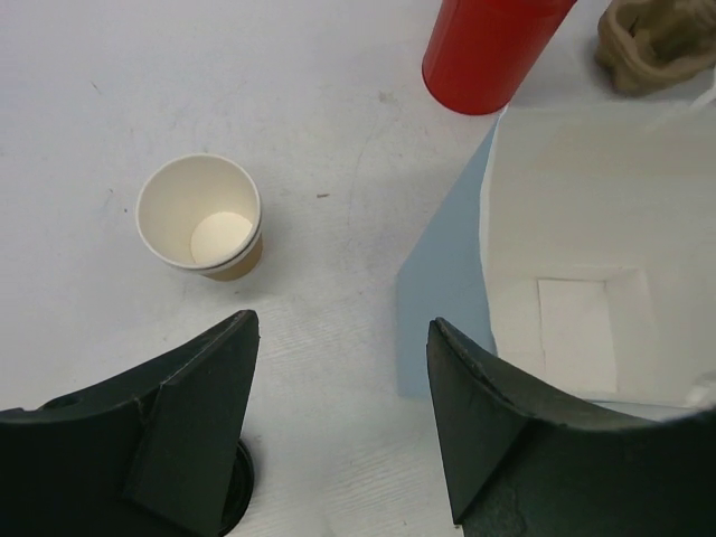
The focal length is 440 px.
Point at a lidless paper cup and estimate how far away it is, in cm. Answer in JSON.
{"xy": [203, 218], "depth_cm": 39.4}
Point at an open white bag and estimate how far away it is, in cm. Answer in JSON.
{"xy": [582, 224], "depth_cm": 28.2}
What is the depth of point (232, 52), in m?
0.463
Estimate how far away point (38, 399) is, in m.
0.371
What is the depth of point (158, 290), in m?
0.400
